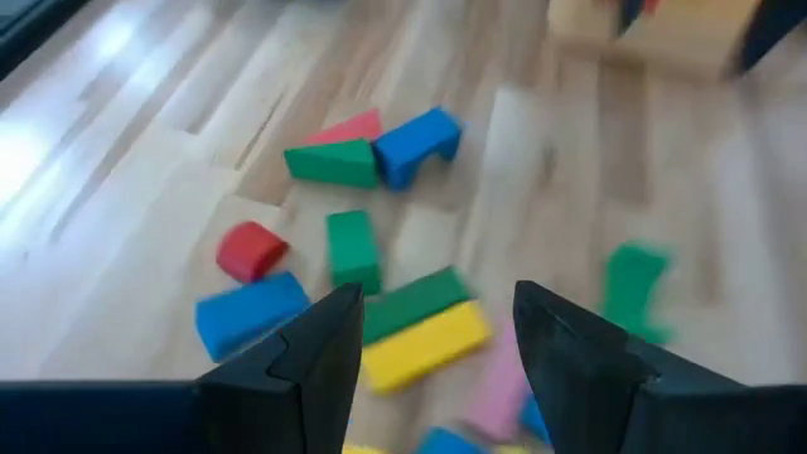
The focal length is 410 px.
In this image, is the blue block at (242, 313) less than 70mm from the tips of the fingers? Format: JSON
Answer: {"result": false}
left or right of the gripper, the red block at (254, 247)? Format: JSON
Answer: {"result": "left"}
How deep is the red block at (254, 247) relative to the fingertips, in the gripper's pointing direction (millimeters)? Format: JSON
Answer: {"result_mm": 141}
